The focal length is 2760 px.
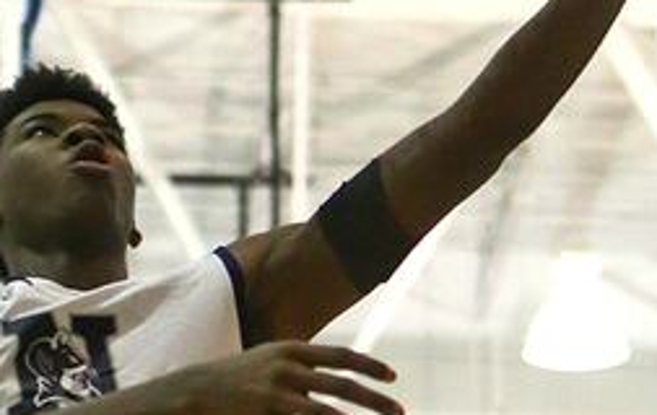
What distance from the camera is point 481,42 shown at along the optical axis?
43.0 feet

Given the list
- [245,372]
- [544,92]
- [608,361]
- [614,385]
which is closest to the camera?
[245,372]

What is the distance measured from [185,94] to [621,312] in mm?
3406

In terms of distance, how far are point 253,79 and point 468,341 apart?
121 inches

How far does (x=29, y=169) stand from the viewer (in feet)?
10.7

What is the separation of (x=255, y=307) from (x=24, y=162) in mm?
371

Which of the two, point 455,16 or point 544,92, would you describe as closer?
point 544,92

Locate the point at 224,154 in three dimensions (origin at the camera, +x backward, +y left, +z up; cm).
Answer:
(-1411, 53, 27)

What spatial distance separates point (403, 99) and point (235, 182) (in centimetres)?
182

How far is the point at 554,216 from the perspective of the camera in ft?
49.6

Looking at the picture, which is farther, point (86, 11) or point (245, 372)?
point (86, 11)

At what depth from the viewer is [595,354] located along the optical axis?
35.7 ft

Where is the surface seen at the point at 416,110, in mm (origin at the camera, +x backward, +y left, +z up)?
(-13851, -442, 488)

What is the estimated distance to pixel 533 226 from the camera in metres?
15.2

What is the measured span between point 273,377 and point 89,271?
0.84m

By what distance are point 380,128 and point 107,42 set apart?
5.32 feet

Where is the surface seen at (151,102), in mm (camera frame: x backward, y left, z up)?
(-13583, 869, 518)

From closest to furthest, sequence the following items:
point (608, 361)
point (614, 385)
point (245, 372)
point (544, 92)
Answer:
point (245, 372) < point (544, 92) < point (608, 361) < point (614, 385)

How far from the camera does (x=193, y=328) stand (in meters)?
3.06

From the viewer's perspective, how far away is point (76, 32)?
452 inches

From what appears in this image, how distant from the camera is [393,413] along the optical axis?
2436 mm

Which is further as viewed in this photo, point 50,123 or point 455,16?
point 455,16

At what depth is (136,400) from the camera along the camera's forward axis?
2.51 meters
